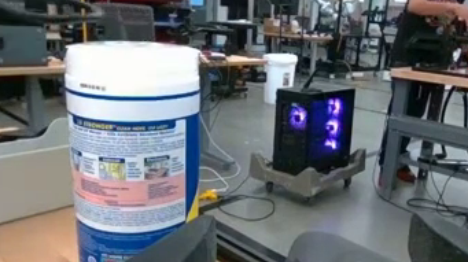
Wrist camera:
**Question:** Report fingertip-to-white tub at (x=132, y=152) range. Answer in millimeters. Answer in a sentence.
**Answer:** That's about 265 millimeters.

